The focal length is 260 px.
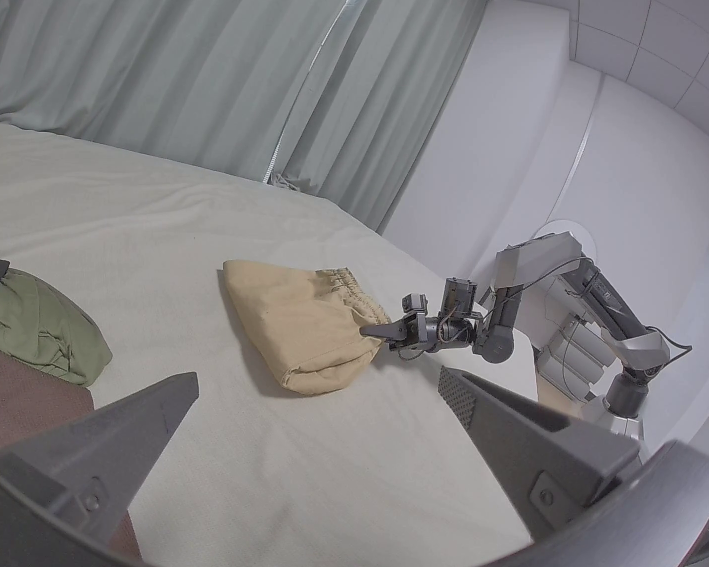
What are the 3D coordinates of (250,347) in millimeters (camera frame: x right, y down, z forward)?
(-132, 86, 318)

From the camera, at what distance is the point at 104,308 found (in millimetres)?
217

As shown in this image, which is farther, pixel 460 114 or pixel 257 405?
pixel 460 114

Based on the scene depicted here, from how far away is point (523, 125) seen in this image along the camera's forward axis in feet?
5.76

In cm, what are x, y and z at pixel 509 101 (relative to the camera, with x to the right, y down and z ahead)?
(139.1, -147.3, 173.6)

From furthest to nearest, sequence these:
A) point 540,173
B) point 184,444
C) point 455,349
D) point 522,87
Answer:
point 540,173
point 522,87
point 455,349
point 184,444

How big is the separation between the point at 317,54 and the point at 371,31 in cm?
38.0

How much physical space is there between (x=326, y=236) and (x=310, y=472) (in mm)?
795

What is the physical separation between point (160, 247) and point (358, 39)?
1.47 metres

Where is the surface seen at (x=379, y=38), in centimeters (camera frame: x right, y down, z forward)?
(20.0, -138.5, 109.4)

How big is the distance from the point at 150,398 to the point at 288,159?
1.48m

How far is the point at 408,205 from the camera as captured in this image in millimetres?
2278

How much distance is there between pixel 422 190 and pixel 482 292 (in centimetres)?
108.2

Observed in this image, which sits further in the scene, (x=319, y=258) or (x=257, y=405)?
(x=319, y=258)

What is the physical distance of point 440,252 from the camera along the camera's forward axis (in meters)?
2.28

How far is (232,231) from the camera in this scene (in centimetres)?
56.7

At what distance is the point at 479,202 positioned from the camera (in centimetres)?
207.5

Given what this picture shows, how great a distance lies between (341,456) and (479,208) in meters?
2.28

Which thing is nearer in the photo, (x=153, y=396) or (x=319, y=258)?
(x=153, y=396)

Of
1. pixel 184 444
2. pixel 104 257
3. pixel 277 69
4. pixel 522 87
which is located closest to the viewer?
pixel 184 444

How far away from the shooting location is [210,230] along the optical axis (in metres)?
0.51

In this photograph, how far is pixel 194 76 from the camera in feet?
2.28

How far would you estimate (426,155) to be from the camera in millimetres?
2116
